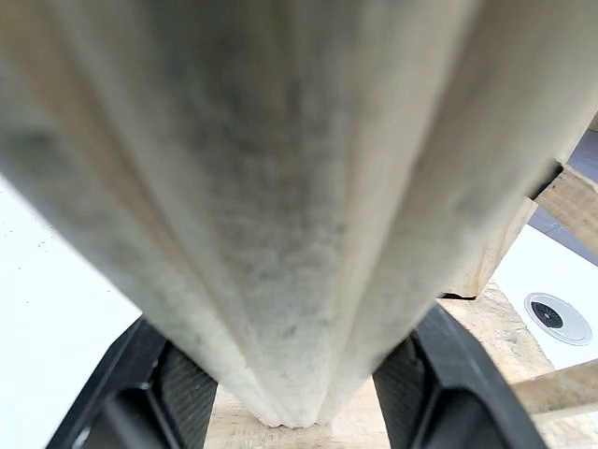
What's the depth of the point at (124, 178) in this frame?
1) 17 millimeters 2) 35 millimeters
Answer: 2
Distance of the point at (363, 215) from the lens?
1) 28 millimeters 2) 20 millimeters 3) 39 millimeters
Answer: 3
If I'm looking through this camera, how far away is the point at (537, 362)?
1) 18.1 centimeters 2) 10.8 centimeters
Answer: 1
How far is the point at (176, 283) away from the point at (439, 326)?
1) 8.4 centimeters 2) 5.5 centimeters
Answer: 2
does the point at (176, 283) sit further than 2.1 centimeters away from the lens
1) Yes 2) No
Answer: 1
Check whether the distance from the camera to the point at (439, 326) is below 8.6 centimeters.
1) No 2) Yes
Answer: 2
